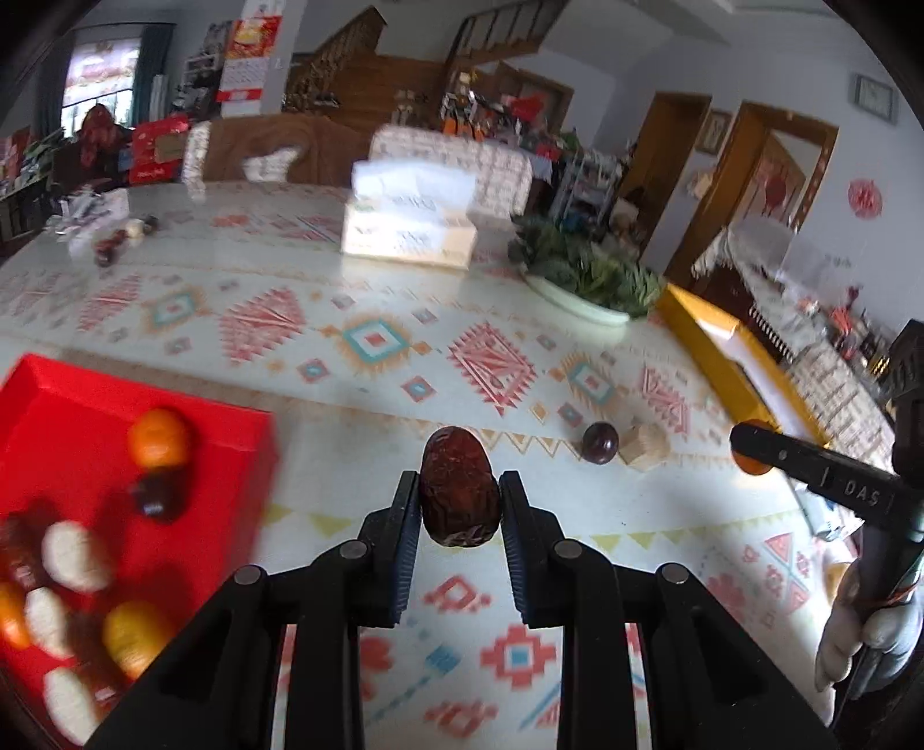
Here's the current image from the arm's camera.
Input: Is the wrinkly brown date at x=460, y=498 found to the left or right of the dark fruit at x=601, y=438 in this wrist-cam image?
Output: left
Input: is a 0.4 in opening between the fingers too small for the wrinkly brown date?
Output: yes
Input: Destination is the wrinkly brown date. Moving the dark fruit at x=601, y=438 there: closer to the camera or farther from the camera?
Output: closer
